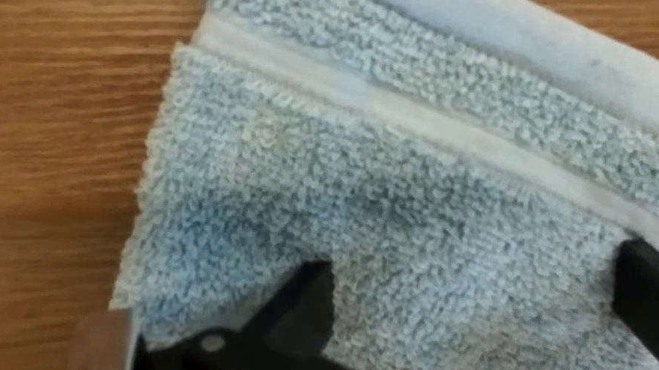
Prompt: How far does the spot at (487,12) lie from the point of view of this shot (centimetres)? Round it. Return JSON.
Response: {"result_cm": 13}

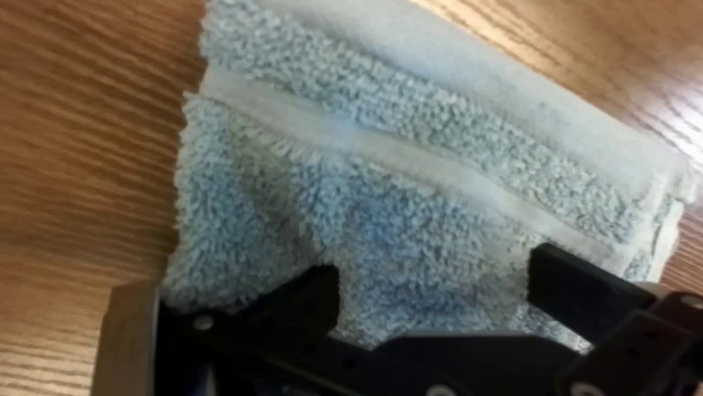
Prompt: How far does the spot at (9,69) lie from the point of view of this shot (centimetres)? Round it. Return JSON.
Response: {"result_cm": 11}

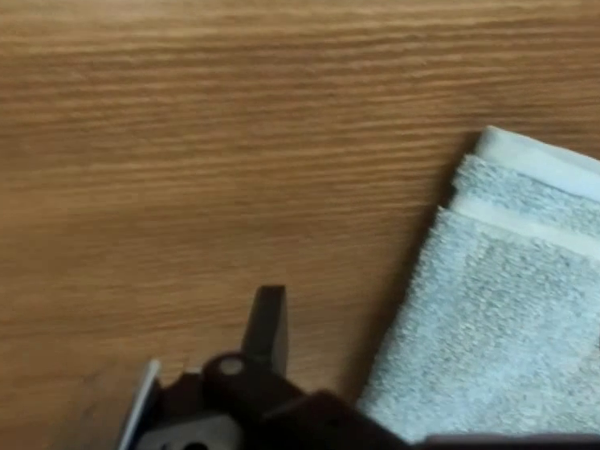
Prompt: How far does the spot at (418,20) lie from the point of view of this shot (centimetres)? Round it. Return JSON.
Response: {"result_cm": 25}

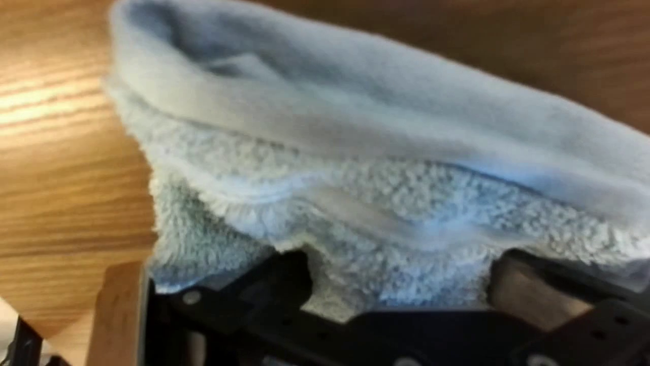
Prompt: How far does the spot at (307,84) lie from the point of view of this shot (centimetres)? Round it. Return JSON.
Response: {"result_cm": 11}

